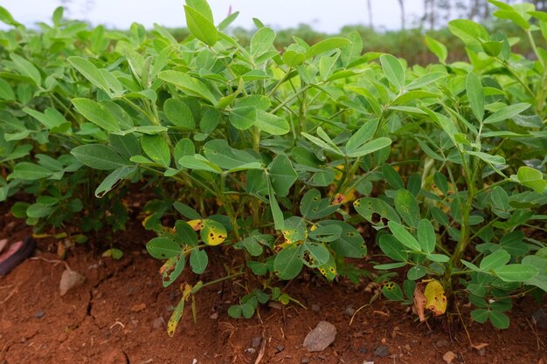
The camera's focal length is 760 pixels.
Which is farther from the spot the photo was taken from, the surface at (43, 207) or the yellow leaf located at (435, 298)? surface at (43, 207)
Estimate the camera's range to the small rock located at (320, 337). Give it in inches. 30.1
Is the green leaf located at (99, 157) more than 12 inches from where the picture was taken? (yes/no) yes
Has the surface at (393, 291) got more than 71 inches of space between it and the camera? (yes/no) no
